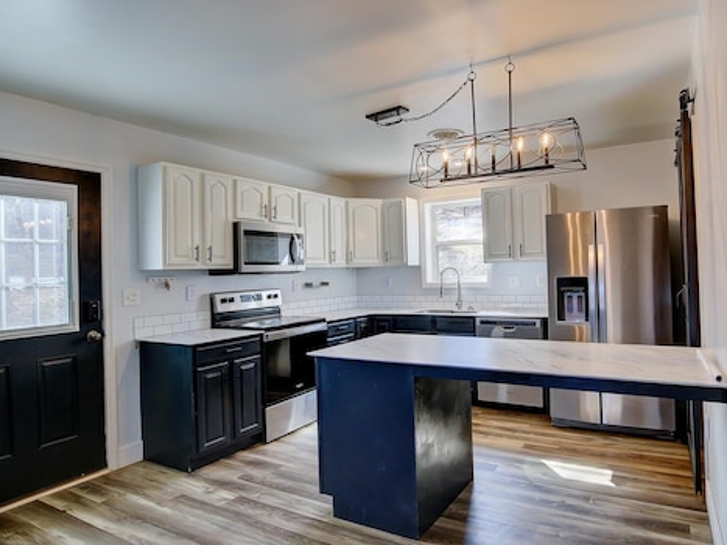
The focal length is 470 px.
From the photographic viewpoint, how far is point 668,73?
257 centimetres

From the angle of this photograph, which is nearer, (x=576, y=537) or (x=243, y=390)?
(x=576, y=537)

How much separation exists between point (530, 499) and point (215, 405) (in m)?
2.16

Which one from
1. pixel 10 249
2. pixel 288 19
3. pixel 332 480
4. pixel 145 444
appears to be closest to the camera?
pixel 288 19

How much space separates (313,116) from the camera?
3.40 m

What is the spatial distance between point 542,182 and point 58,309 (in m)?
3.94

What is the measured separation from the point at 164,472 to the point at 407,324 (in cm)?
242

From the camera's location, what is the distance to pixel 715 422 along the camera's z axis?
201 cm

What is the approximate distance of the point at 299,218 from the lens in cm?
458

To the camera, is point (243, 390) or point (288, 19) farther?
point (243, 390)

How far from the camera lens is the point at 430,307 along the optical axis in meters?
5.31

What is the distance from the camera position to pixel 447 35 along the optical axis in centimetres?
221

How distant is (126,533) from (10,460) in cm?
99

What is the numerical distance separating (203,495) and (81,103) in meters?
2.58

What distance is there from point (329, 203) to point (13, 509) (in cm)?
330

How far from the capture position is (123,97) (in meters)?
3.10

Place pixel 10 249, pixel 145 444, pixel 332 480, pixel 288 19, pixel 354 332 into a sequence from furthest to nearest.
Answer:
pixel 354 332
pixel 145 444
pixel 10 249
pixel 332 480
pixel 288 19

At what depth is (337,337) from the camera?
4602 mm

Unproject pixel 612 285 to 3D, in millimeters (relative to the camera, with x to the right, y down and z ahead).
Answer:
(1983, 105, 3564)

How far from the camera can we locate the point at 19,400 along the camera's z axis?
309cm

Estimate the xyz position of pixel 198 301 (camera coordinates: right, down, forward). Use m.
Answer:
(-1.32, 0.23, 4.01)

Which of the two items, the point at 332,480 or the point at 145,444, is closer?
the point at 332,480

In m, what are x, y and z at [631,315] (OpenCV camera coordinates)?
(2.10, 0.33, 3.49)
